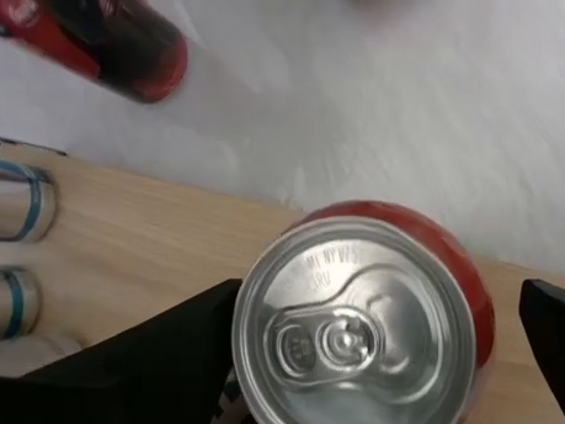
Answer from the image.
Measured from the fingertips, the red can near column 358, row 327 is 31 millimeters away.
